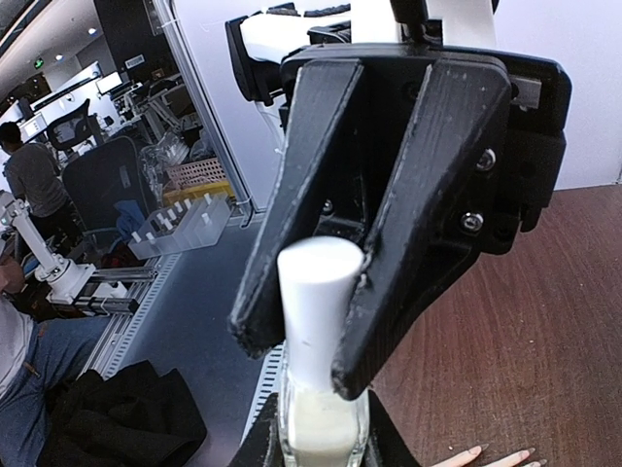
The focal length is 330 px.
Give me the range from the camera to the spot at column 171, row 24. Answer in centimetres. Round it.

The camera is 56 cm from the spot at column 171, row 24.

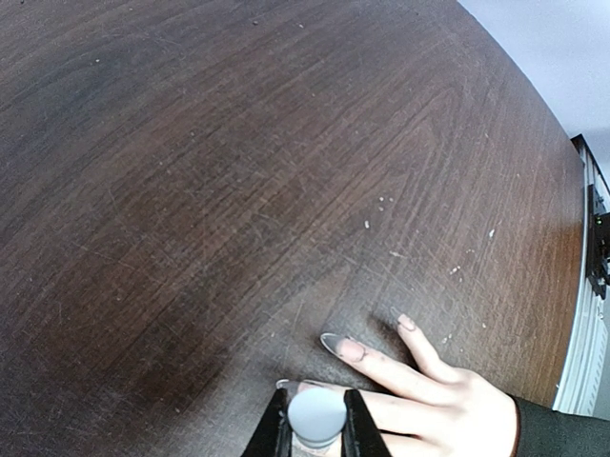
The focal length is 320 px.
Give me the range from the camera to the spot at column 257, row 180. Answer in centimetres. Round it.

The camera is 16 cm from the spot at column 257, row 180.

